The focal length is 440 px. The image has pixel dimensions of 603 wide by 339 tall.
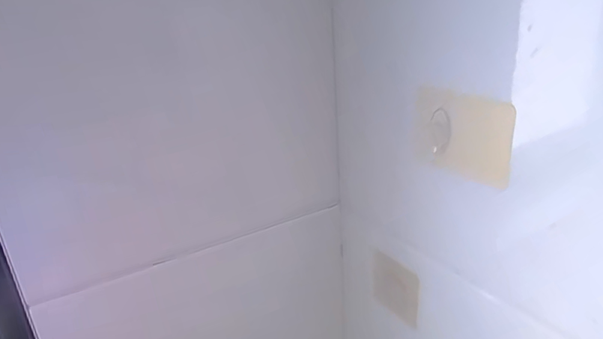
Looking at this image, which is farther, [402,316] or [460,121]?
[402,316]

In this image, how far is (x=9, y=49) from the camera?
455 mm

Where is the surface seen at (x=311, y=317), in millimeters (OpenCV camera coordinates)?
(12, 180, 533)

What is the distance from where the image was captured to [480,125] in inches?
12.24

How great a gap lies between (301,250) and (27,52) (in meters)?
0.363

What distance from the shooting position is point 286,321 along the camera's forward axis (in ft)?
1.726

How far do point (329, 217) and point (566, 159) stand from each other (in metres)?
0.772

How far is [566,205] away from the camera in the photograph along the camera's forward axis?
3.405 ft

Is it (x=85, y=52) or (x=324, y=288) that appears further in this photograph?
(x=324, y=288)

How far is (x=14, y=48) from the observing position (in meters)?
0.455

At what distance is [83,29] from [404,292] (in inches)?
16.33

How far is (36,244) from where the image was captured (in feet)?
2.122

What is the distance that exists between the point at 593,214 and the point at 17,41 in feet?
3.774

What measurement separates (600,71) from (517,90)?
0.166 metres

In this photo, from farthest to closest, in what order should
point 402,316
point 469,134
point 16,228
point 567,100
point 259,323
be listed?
1. point 567,100
2. point 16,228
3. point 259,323
4. point 402,316
5. point 469,134

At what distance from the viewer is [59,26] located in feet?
1.414

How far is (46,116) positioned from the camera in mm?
549

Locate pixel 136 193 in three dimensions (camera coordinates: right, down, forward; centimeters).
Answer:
(-25.0, 3.6, 66.1)

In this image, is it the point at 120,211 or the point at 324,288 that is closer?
the point at 324,288

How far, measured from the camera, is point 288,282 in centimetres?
50.6

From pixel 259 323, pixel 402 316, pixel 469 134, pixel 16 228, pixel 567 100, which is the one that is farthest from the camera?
pixel 567 100

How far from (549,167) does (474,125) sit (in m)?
0.840

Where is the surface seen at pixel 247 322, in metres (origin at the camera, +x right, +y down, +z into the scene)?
(-0.063, 0.178, 0.510)
